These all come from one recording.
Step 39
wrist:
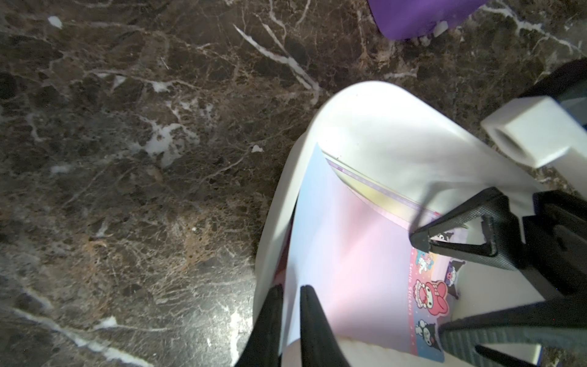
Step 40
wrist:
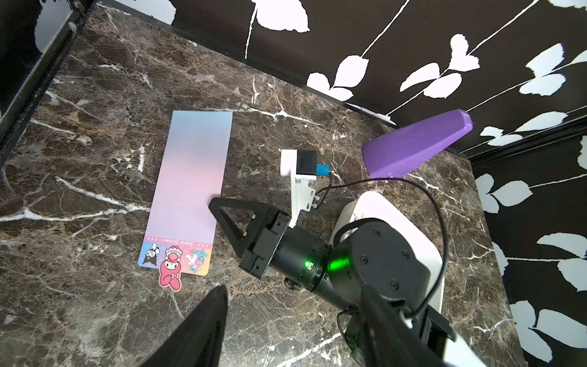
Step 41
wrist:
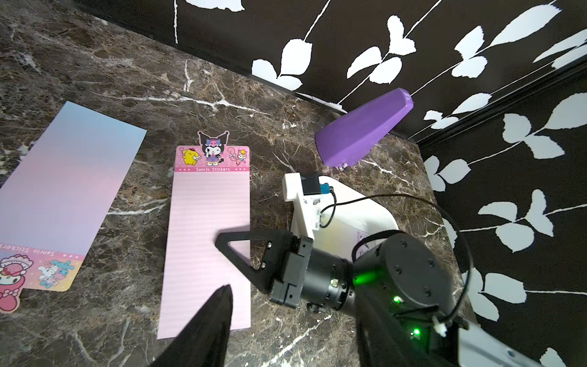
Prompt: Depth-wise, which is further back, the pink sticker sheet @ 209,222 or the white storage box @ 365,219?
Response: white storage box

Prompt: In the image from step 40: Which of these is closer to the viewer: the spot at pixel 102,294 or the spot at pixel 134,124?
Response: spot at pixel 102,294

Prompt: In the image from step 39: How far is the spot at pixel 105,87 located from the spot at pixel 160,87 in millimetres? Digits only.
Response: 31

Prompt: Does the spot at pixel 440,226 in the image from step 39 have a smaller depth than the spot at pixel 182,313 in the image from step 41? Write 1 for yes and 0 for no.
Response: 1

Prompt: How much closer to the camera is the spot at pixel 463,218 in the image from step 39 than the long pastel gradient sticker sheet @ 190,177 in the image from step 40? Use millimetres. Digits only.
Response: 161

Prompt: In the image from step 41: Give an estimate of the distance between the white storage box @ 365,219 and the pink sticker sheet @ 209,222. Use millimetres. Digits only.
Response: 328

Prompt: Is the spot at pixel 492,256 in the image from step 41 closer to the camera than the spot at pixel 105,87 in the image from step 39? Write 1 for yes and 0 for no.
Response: 0

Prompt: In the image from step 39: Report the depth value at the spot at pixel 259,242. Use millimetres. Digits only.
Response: 161

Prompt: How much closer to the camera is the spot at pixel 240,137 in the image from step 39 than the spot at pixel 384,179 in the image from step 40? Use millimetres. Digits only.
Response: 342

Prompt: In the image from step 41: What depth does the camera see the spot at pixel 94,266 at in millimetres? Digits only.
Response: 236

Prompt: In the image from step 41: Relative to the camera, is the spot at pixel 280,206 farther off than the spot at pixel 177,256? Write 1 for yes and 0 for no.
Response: 1

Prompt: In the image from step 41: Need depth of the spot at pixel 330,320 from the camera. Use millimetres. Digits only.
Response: 363

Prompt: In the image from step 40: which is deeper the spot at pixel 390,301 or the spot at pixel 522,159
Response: spot at pixel 522,159

